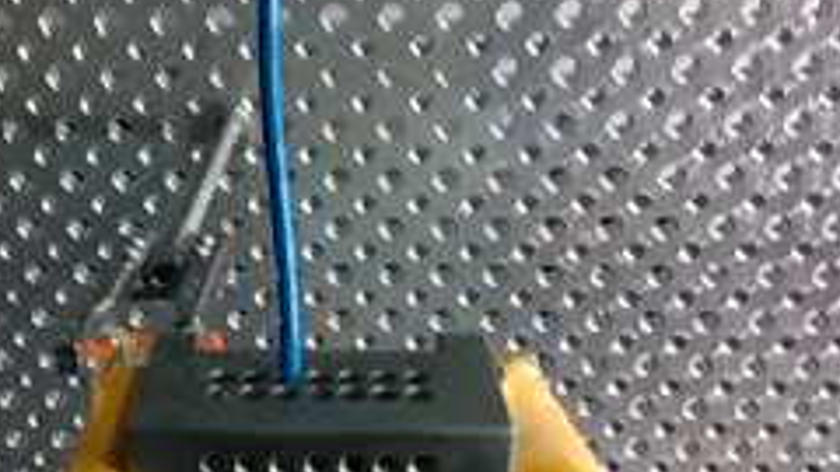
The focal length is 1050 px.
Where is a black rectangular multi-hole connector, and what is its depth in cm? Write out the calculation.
Location: (386, 435)
Edges: (131, 419), (505, 419)
Size in the image = 505 - 131 = 374 px
Actual size: about 4.0 cm
Distance from the camera = focal length * actual size / size in the image = 1050 * 4.0 / 374 = 11.2 cm
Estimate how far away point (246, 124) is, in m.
0.382
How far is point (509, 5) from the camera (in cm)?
36.0
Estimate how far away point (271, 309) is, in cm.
41.5
